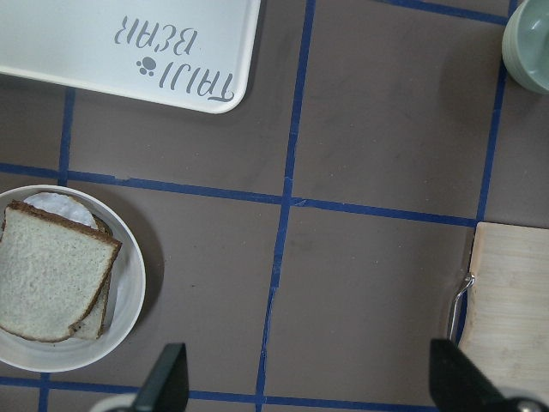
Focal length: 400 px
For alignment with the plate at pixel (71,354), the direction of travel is left.
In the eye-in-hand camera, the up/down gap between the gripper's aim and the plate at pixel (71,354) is 13.5 cm down.
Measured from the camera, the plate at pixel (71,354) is 43.7 cm away.
